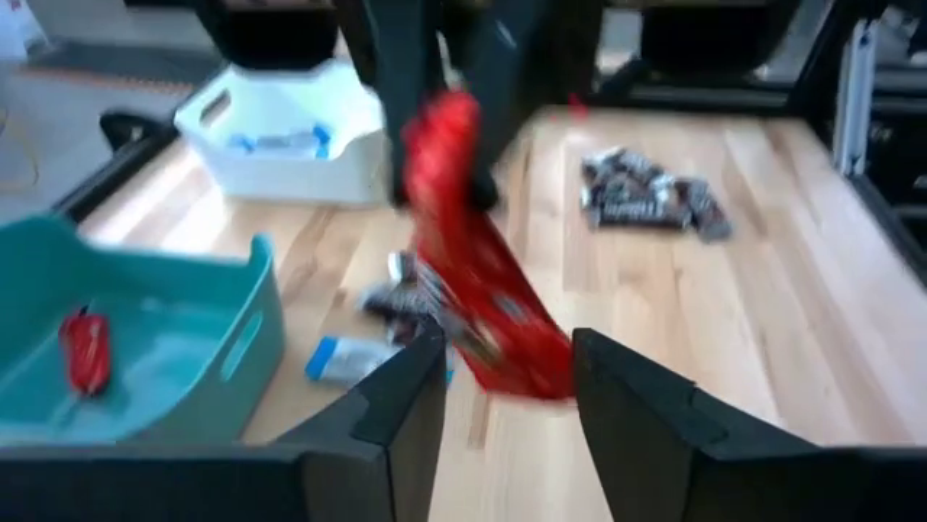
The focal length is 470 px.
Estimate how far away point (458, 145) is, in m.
0.10
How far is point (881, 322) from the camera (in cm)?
33.4
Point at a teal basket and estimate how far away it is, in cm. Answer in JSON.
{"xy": [191, 311], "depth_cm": 35.0}
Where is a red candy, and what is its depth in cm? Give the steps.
Pixel: (461, 248)
Edges: (423, 117), (531, 396)
Size in the image = √((531 − 423)² + (396 − 117)²) = 299 px
True size ≈ 7.0 cm
Depth = focal length × true size ÷ size in the image = 470 × 7.0 ÷ 299 = 11.0 cm
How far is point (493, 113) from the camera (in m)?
0.10
